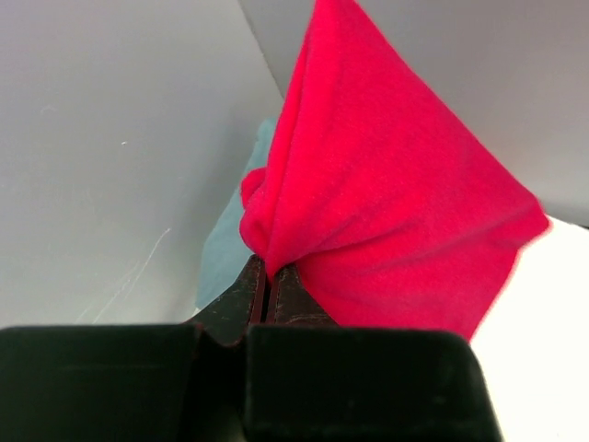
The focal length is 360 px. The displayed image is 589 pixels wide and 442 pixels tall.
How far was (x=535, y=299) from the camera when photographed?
37.3 centimetres

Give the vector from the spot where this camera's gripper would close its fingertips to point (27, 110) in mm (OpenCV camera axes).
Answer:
(-158, -88, 75)

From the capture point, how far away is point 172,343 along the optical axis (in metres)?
0.036

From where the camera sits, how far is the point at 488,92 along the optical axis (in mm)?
298

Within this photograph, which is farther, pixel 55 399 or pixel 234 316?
pixel 234 316

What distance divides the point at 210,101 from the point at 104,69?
0.386ft

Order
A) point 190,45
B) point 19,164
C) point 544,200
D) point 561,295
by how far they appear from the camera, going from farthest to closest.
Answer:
point 544,200, point 561,295, point 190,45, point 19,164

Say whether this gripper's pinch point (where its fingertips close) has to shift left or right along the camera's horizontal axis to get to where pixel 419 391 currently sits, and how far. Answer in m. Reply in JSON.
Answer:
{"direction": "right", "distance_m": 0.017}

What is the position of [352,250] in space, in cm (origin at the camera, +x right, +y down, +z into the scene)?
(2.7, 1.1, 15.4)

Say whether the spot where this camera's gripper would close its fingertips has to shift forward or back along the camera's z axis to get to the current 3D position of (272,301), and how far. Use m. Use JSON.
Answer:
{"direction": "back", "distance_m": 0.053}

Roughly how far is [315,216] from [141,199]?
251mm

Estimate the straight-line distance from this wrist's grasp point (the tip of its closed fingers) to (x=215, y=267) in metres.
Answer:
0.234

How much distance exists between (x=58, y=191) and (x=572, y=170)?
0.442 m

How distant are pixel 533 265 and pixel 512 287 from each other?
0.033 metres

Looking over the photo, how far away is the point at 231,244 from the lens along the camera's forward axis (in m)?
0.369

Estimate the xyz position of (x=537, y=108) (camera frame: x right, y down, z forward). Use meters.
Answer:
(0.201, -0.094, 0.287)

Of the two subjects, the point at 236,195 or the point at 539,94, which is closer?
the point at 539,94

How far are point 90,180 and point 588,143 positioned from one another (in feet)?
1.330

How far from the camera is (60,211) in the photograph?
0.273m

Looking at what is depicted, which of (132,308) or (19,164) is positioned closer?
(19,164)

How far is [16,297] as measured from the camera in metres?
0.273

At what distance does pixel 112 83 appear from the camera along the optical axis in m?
0.264

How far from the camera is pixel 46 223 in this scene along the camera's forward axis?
0.878 ft

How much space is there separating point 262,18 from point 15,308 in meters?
0.330

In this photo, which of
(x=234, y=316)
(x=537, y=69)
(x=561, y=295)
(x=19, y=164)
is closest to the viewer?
(x=234, y=316)

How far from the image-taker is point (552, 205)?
395mm

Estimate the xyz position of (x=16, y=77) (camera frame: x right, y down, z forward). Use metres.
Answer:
(-0.161, -0.087, 0.212)
